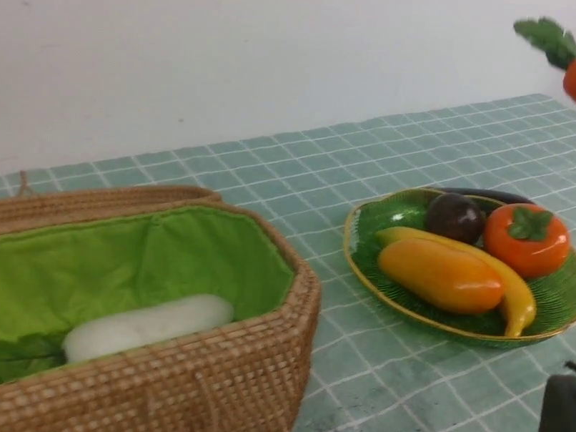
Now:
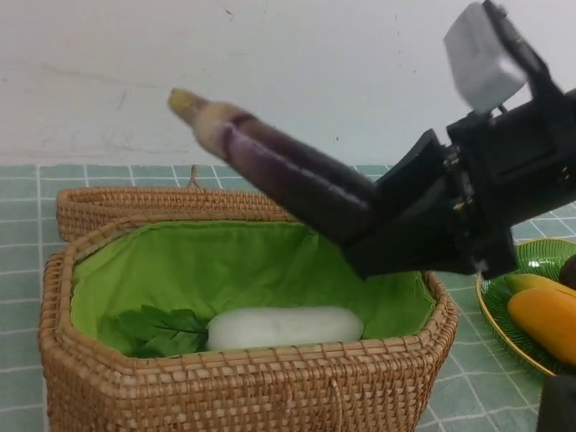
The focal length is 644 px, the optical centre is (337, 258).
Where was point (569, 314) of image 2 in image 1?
[435, 258]
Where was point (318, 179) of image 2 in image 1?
moved
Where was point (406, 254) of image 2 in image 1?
moved
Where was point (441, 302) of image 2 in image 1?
[299, 273]
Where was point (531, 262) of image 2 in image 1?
[395, 215]
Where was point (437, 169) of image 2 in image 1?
moved
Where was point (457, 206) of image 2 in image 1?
moved
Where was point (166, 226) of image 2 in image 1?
out of view
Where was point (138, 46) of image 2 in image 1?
out of view
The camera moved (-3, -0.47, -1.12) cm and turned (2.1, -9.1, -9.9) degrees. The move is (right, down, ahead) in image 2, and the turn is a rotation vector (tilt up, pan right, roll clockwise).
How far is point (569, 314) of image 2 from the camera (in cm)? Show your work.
Same point in image 1: (435, 258)
Lens distortion: small
With the camera's turn undone = (435, 258) rotated by (-2.1, 9.1, 9.9) degrees = (539, 309)
Disparity in x = 539 - 569 = -30 px
Pixels from centre = 539 - 337 = 202 px
Depth = (focal length * move right - pixels from centre * move ahead) / disparity = (644 * (-3) - 202 * (-1.12)) / (-30) = (-1932 - (-226.24)) / (-30) = -1705.76 / (-30) = 56.9 cm
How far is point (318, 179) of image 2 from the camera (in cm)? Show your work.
Same point in image 1: it moved, so can't triangulate
Depth by eye ~ 37.0 cm
